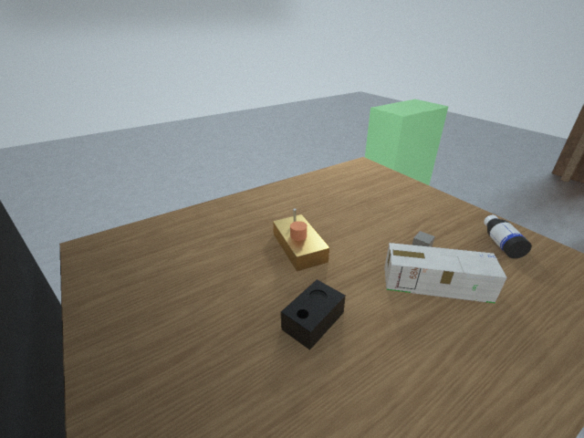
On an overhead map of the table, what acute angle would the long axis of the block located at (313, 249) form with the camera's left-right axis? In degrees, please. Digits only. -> 68
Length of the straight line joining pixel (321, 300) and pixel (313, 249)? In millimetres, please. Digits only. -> 138
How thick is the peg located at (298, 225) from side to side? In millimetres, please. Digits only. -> 36
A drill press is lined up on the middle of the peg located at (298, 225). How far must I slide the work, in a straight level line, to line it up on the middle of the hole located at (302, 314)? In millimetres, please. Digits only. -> 216
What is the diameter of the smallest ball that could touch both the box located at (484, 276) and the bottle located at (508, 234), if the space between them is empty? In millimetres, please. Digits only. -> 92
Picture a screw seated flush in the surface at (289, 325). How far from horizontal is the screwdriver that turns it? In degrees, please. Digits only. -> 0
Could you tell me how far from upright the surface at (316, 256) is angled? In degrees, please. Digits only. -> 1
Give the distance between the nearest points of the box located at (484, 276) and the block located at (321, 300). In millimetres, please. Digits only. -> 102
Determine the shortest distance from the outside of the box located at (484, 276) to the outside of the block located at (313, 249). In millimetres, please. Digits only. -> 114
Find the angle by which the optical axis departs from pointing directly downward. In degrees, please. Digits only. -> 57
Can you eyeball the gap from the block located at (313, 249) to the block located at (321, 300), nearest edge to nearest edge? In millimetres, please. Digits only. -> 76
